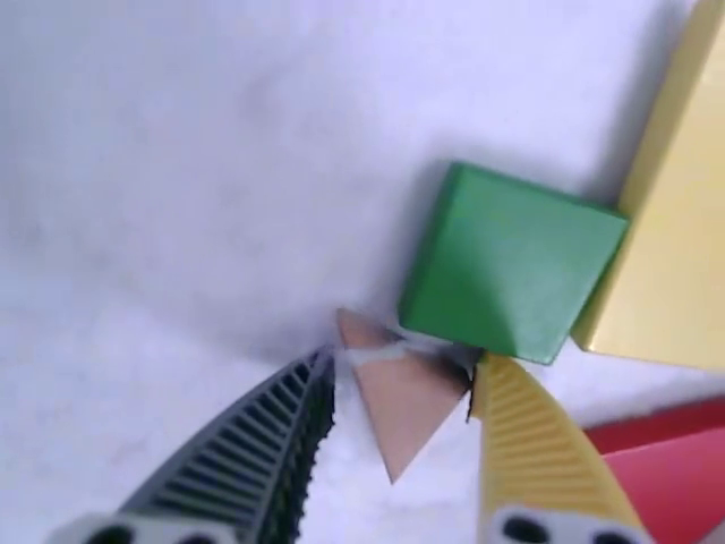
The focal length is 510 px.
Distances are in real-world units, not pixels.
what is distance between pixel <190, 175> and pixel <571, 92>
81 mm
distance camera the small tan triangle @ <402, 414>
123 mm
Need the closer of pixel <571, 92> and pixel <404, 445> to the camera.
pixel <571, 92>
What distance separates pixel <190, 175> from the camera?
109 mm
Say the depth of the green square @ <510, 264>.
112 mm
